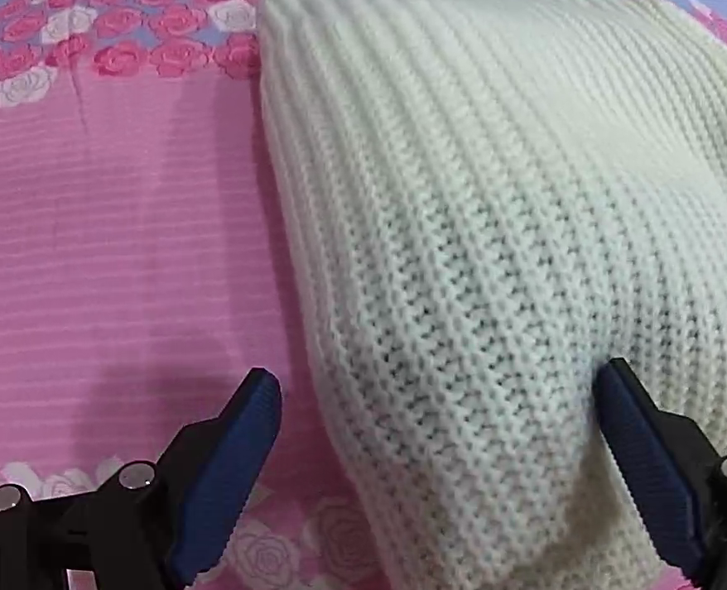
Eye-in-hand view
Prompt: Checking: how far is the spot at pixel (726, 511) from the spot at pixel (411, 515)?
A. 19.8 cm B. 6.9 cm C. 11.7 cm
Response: B

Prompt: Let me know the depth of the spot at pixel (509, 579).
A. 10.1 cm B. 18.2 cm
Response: A

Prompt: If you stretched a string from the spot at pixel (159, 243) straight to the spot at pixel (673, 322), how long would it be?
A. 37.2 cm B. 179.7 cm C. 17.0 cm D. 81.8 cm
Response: C

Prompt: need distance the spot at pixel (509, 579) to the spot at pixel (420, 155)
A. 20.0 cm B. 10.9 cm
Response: B

